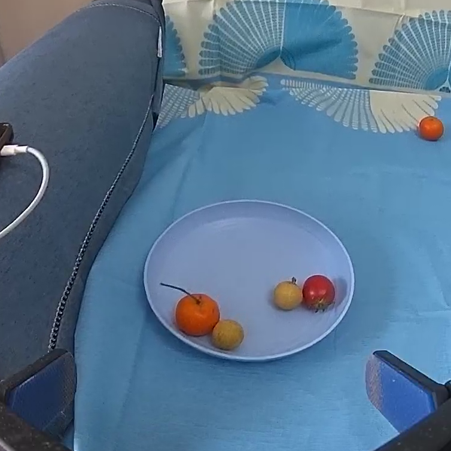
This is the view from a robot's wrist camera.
Tell me whether the red fruit @ <317, 288> is left or right of the plate @ <231, 250> in the image.
Answer:
right
In the robot's view, is the plate @ <231, 250> wider than 10cm? True or false?
Answer:
true
